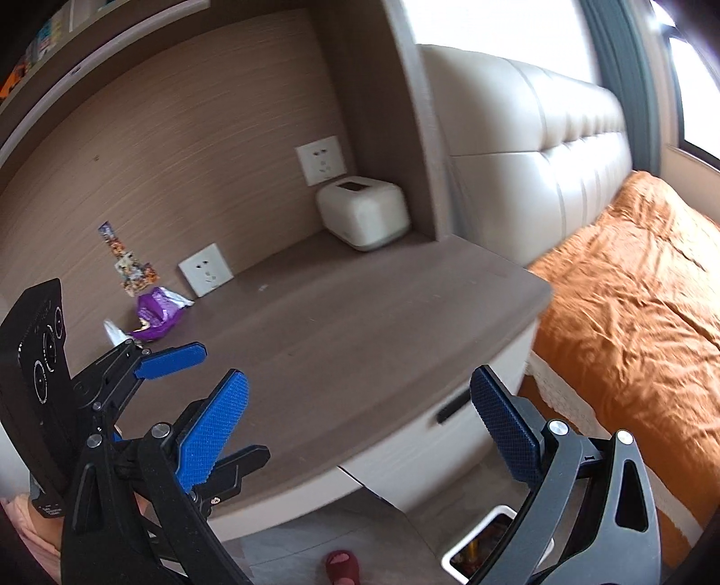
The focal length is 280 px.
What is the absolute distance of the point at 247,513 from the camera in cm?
21.7

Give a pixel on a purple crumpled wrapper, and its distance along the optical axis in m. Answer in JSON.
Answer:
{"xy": [156, 314], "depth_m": 0.414}

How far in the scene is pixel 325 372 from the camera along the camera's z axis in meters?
0.284

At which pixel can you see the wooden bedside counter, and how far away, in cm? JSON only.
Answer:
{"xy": [342, 342], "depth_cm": 31.4}

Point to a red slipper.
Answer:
(342,565)

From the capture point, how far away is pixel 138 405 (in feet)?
0.985

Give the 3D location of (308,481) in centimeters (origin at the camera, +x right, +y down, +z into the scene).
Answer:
(-4.3, 16.2, 19.9)

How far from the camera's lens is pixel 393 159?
41.4 centimetres

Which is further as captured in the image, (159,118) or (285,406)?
(159,118)

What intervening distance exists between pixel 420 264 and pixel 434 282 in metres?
0.050

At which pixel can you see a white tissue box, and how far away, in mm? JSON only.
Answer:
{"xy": [362, 213], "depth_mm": 412}

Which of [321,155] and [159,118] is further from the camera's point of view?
[321,155]

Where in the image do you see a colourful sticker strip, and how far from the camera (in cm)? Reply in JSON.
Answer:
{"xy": [128, 261], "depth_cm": 39.7}

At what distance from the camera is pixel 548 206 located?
56.0 cm

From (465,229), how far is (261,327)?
49.7cm

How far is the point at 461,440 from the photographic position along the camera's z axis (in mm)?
421

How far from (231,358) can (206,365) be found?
0.046 m

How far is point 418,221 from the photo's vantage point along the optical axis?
44.5 cm

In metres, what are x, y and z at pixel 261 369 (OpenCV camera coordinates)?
(-0.117, 0.089, 0.309)

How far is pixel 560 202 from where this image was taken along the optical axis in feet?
1.889

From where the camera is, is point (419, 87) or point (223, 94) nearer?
point (419, 87)

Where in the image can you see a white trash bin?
[484, 546]

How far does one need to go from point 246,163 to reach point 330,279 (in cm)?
27.5
